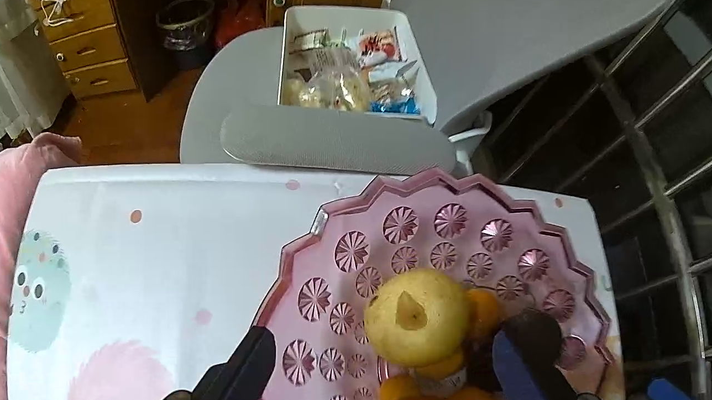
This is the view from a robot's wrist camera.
> If the image is revealed gradually from the bottom up, which of the yellow pear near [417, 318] or the small orange near [396, 388] appears first?
The small orange.
> Suppose you tipped the photo onto its side so its top edge faced right. Which of the small orange near [396, 388] or the yellow pear would sit nearer the right edge?
The yellow pear.
